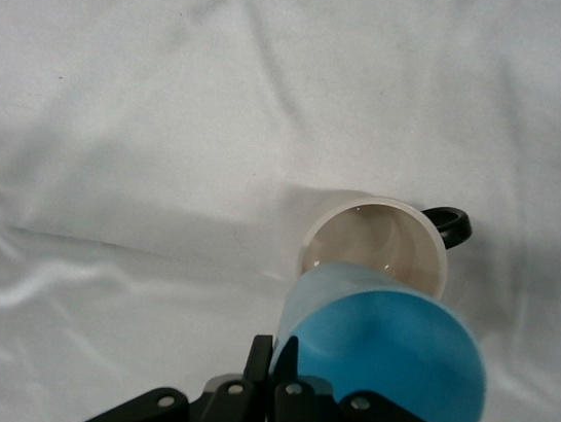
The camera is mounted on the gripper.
<question>is the camera less than 20 in away from the point at (299, 187)
Answer yes or no.</question>
<answer>Yes.</answer>
<question>Distance of the point at (115, 367) from the lens in inches? Reply in plain English.</question>
<answer>Maybe 13.5 in.</answer>
<question>The point at (256, 97) — depth in inches? Reply in plain English.</question>
<answer>Around 12.2 in.</answer>
<question>Which of the point at (89, 47) and the point at (245, 382) is at the greater distance from the camera? Reply in plain English.</question>
<answer>It's the point at (89, 47).</answer>
<question>what is distance of the point at (14, 312) to the camera
(Unit: inches) Reply in plain English.</question>
<answer>Roughly 13.2 in from the viewpoint.</answer>
<question>camera to the point at (25, 273) distance pls
(Unit: inches) Reply in plain English.</question>
<answer>Maybe 13.0 in.</answer>
